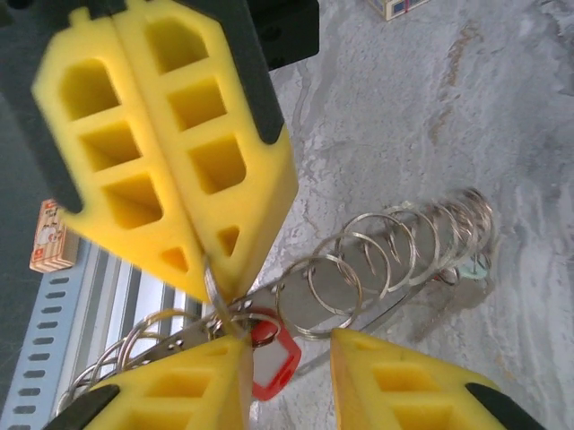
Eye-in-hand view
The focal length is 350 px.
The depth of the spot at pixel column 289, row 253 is 23.1 cm.
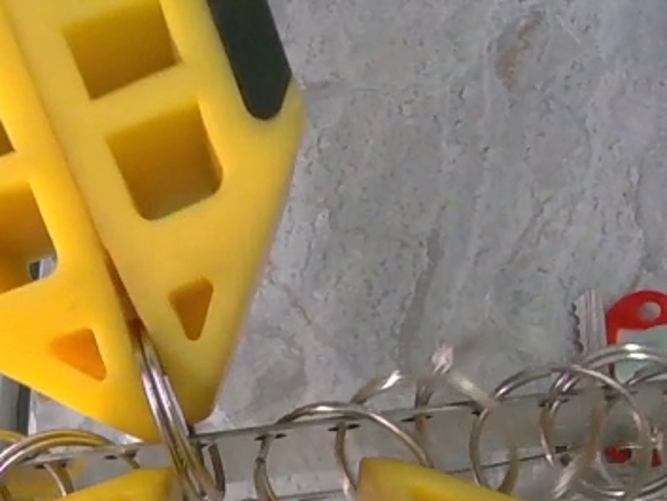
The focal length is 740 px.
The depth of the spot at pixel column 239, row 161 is 8.0 cm.
